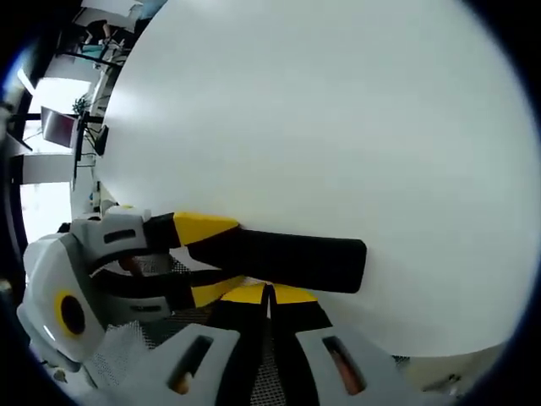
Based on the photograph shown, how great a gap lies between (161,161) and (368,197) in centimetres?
23.2

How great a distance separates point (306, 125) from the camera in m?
0.121

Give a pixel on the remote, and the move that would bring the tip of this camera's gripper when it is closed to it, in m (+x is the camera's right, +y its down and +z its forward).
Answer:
(287, 258), offset (0.001, -0.019, -0.014)

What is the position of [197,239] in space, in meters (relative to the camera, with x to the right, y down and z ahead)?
(-0.050, 0.025, 0.115)

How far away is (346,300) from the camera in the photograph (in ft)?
0.381

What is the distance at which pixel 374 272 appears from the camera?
0.350 feet

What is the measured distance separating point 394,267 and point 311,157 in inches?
3.99

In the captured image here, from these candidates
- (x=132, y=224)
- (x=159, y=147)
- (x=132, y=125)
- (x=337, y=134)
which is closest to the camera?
(x=132, y=224)

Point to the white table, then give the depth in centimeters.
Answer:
[338, 127], 11.1 centimeters

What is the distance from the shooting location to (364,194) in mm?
108

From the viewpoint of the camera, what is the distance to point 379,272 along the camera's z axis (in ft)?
0.345

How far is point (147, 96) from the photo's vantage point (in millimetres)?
226

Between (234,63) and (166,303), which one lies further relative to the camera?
(234,63)

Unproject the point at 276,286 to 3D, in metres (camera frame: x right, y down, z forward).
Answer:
(0.005, 0.054, 0.108)

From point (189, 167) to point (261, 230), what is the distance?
103 millimetres

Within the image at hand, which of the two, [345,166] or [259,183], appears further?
[259,183]

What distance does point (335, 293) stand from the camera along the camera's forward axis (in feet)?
0.392

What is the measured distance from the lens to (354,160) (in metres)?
0.109

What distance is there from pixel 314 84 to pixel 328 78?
0.51 inches
